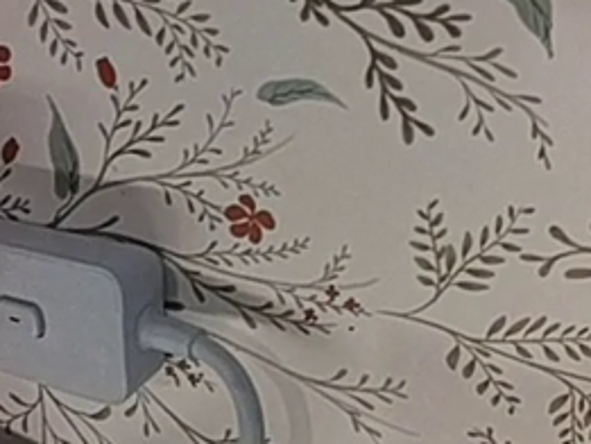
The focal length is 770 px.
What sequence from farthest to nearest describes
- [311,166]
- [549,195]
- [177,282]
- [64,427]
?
1. [64,427]
2. [177,282]
3. [311,166]
4. [549,195]

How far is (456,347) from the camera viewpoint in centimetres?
20.7

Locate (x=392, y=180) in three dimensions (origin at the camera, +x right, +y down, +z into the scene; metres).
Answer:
(0.026, -0.011, 0.202)

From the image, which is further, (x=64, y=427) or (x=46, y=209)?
(x=64, y=427)

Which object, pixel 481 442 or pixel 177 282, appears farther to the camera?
pixel 177 282

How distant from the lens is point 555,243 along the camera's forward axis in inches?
7.48

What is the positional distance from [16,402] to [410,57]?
19.3cm

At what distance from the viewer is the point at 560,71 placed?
0.18 m

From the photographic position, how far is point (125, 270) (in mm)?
215

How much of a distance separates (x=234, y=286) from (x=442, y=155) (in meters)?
0.07

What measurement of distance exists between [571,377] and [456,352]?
32mm

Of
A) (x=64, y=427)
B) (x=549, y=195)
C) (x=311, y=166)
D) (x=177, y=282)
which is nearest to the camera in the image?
(x=549, y=195)

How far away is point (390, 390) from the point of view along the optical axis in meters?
0.22

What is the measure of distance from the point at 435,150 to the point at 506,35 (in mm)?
35

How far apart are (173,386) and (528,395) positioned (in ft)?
0.36

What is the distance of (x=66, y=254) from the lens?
219 mm

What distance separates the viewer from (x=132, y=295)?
0.21 meters

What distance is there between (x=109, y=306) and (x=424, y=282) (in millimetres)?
87

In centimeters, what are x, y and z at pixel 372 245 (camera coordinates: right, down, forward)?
(2.1, 0.6, 20.9)

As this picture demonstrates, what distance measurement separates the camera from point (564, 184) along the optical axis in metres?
0.19

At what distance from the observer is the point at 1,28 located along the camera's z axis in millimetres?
240

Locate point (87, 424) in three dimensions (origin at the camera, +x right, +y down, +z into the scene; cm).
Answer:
(-7.5, 7.2, 26.5)

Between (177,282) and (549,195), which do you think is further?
(177,282)
